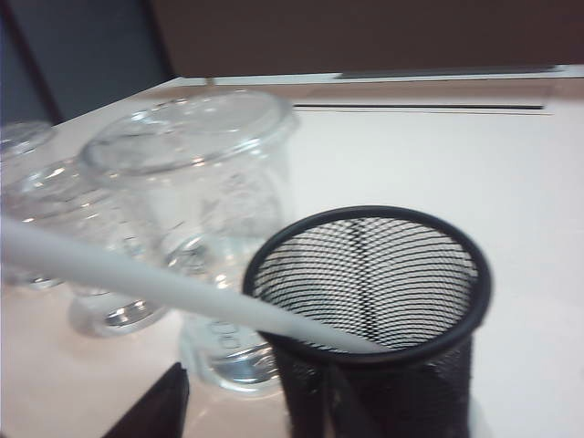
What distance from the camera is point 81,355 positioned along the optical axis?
0.28 meters

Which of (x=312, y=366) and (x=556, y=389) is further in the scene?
(x=556, y=389)

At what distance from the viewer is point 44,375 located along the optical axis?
0.878 feet

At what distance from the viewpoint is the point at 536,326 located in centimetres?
23.7

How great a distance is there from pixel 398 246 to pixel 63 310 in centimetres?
27.1

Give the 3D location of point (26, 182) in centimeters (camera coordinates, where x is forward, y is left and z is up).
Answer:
(27.1, 17.6, 2.3)

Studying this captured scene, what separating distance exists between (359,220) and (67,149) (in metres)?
0.67

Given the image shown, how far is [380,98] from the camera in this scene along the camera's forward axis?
2.157 ft

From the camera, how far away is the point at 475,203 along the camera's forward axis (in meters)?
0.36

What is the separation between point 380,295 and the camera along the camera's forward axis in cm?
20.4

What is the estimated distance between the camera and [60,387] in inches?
10.09

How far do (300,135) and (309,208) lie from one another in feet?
0.68

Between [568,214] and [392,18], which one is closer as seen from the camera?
[568,214]

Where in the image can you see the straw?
(138, 278)

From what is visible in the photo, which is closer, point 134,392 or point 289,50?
point 134,392

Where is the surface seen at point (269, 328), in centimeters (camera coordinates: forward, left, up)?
(12.6, 0.8, -3.4)

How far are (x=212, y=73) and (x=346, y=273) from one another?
2.710 ft

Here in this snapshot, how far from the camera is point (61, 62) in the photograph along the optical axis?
2.73 metres
